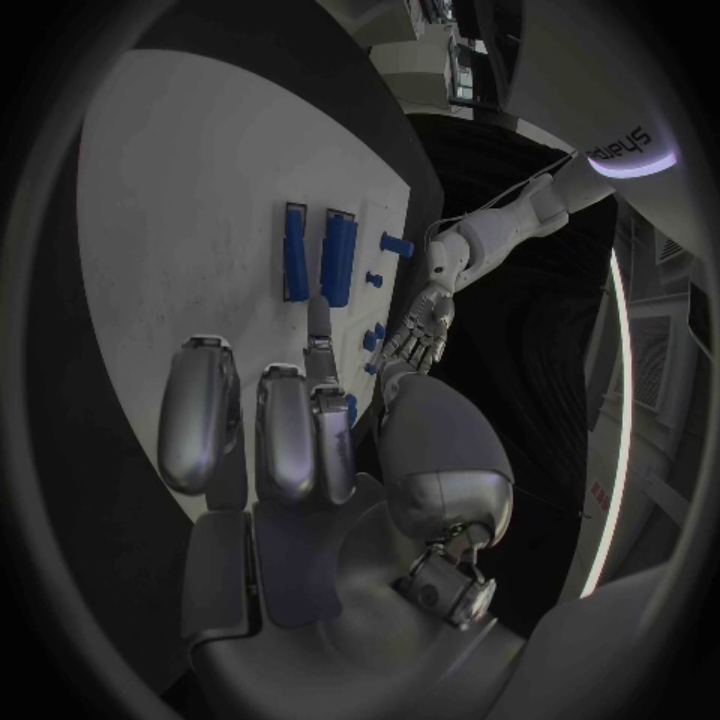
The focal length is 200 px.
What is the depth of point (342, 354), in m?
0.264
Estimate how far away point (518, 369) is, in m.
0.797
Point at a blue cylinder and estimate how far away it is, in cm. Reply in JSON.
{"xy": [338, 246], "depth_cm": 15.2}
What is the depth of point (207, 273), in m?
0.093
